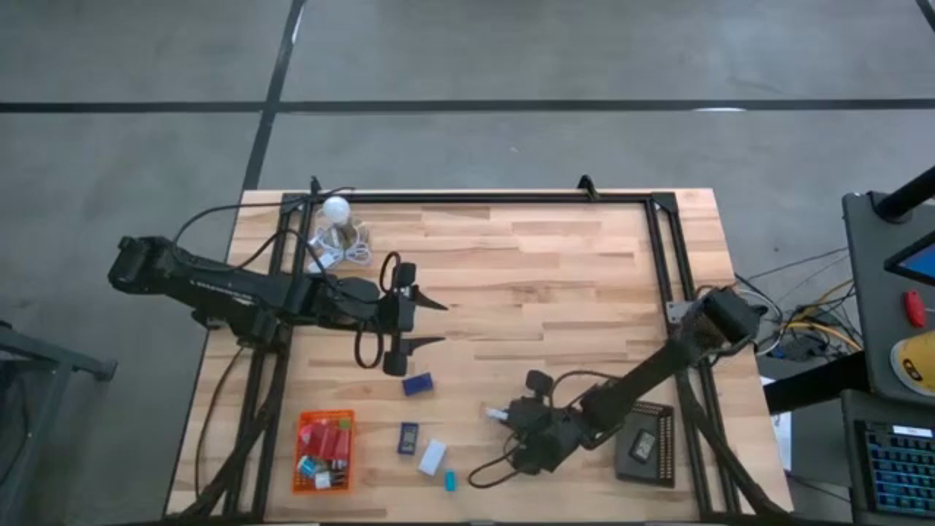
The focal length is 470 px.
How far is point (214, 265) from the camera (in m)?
0.683
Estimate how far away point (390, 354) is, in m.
0.749
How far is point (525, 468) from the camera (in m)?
0.834
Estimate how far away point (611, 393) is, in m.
0.744
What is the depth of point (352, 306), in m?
0.655
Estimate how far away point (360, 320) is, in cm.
73.7
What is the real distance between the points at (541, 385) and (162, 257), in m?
0.671
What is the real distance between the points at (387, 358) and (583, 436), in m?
0.345
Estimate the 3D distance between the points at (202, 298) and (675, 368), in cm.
77.2
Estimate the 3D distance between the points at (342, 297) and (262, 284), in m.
0.139
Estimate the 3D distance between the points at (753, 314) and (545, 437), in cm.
35.9
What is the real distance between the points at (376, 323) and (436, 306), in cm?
11.6
